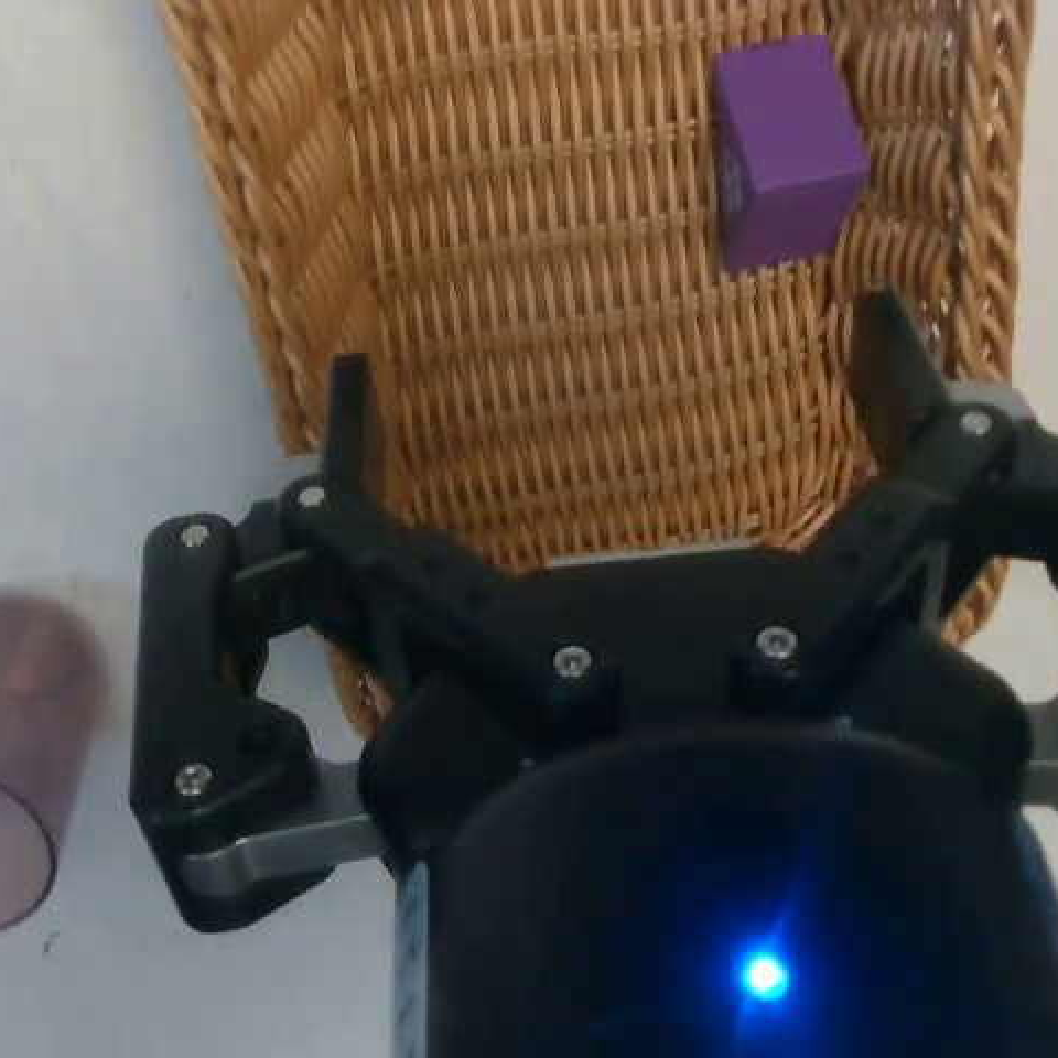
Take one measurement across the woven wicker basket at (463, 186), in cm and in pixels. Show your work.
True size ≈ 19.3 cm
Edges: (241, 284), (1015, 284)
Size in pixels = 1015 - 241 = 774 px
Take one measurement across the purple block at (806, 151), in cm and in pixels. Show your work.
True size ≈ 3.8 cm
Edges: (718, 155), (866, 149)
Size in pixels = √((866 - 718)² + (155 - 149)²) = 148 px
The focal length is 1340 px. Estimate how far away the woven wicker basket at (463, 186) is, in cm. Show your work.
Distance from the camera = focal length × true size / size in pixels = 1340 × 19.3 / 774 = 33.4 cm
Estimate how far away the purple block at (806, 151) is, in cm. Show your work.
Distance from the camera = focal length × true size / size in pixels = 1340 × 3.8 / 148 = 34.4 cm
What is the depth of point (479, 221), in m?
0.377
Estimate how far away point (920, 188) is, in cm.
33.7
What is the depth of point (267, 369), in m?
0.340
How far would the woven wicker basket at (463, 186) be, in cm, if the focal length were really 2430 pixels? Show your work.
Distance from the camera = focal length × true size / size in pixels = 2430 × 19.3 / 774 = 60.6 cm
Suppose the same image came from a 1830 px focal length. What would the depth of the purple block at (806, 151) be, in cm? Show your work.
Distance from the camera = focal length × true size / size in pixels = 1830 × 3.8 / 148 = 47.0 cm
